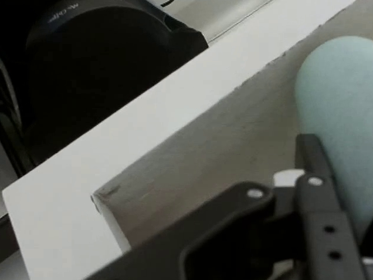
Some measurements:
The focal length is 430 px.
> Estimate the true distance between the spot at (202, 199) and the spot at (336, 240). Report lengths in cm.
roughly 17.2 centimeters
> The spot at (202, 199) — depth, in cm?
Roughly 26.2 centimeters.
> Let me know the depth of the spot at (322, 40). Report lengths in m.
About 0.231 meters.
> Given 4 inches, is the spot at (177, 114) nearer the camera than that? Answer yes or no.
no
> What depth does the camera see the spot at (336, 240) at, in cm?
It's roughly 9.2 centimeters from the lens.
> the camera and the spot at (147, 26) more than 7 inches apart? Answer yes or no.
yes
